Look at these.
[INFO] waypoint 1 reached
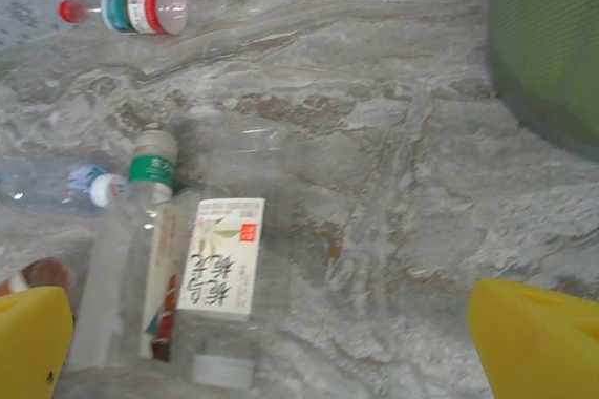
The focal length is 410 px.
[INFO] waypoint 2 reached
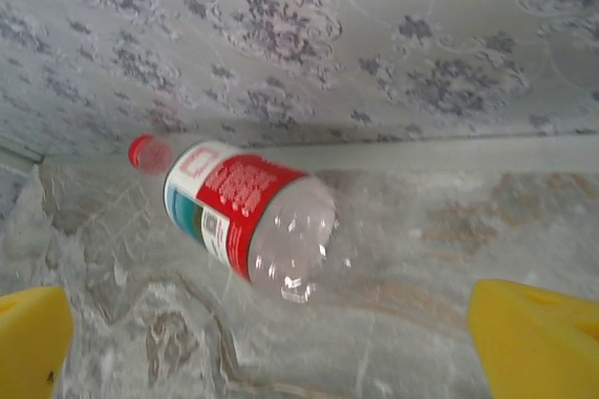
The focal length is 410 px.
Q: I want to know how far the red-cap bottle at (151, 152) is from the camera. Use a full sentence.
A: The distance between the lens and the red-cap bottle at (151, 152) is 33.8 centimetres.
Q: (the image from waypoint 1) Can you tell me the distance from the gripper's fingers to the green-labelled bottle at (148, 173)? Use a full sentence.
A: Measured from the fingertips, the green-labelled bottle at (148, 173) is 28.1 centimetres away.
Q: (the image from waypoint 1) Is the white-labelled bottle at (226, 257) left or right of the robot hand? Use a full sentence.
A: To grasp the white-labelled bottle at (226, 257), the jaws have to slide left.
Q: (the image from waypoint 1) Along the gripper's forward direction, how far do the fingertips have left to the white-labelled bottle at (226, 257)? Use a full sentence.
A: The fingertips would come level with the white-labelled bottle at (226, 257) after a forward move of 15.6 centimetres.
